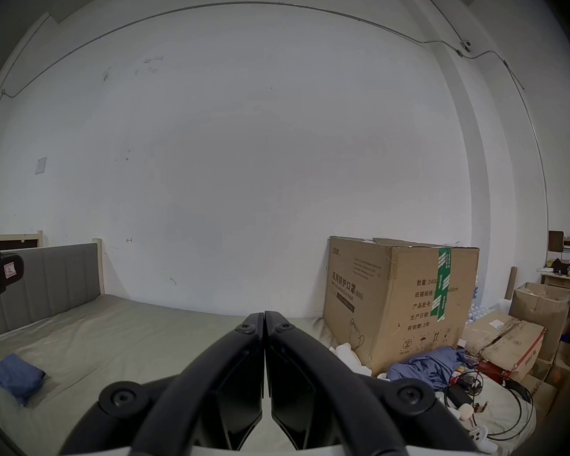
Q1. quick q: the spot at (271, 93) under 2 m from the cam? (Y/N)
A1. Y

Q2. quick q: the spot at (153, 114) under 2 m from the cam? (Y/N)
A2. Y

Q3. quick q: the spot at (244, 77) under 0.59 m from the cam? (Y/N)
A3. N

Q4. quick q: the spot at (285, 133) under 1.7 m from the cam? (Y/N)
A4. Y

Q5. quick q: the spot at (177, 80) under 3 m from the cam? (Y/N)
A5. Y

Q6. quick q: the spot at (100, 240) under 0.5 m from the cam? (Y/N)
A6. N

